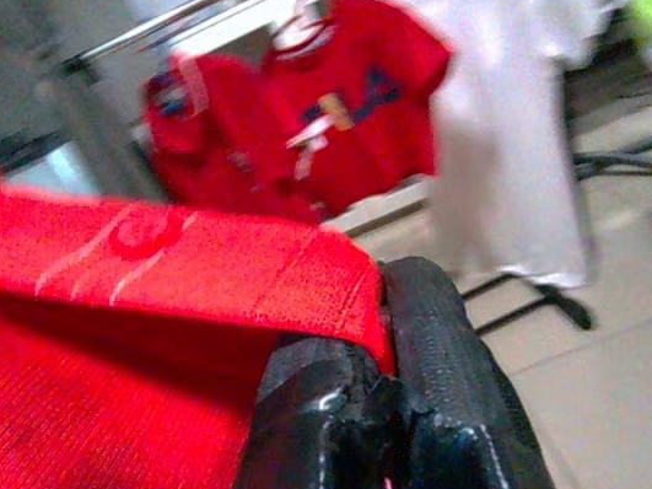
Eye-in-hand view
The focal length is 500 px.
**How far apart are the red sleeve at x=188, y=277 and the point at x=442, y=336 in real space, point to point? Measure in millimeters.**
About 41 millimeters, straight-line.

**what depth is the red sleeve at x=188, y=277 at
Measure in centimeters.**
I'd say 8.0 centimeters.

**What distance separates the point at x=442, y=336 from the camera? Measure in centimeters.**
Depth: 6.6 centimeters.

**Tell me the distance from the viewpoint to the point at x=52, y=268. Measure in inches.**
It's 3.3 inches away.

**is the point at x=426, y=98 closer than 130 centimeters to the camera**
yes

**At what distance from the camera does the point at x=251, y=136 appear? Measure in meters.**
Looks like 0.866 meters.

